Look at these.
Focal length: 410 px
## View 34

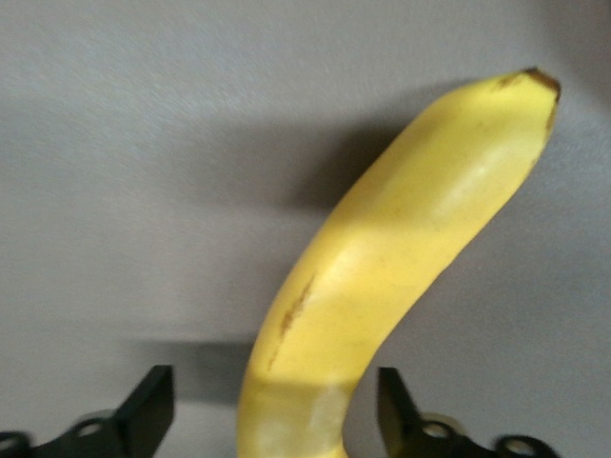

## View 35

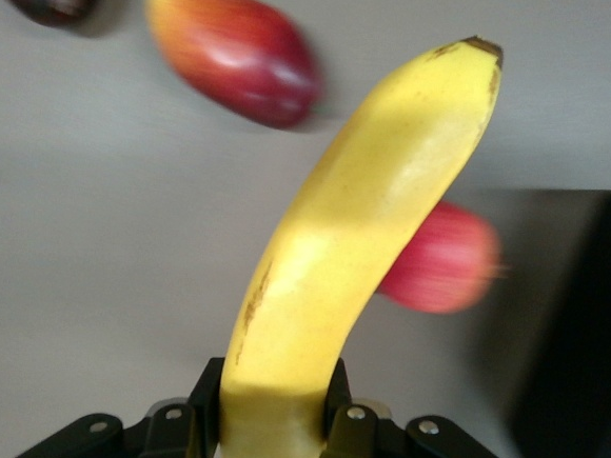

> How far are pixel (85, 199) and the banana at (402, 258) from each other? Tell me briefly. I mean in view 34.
Just about 11.8 cm.
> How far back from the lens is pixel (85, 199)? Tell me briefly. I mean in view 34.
15.2 cm, roughly.
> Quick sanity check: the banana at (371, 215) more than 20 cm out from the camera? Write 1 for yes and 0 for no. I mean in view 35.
0
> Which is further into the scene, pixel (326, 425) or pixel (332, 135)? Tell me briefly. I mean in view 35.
It's pixel (332, 135).
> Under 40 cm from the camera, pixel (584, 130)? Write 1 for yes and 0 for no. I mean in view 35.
1
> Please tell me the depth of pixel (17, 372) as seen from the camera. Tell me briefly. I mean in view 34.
16.7 cm, roughly.
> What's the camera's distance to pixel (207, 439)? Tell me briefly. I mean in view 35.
Pixel (207, 439) sits about 12.5 cm away.
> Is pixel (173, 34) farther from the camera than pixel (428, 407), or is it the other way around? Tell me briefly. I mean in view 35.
Pixel (428, 407) is the more distant one.
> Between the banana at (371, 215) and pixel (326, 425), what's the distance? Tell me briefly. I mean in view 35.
The distance is about 7.4 cm.
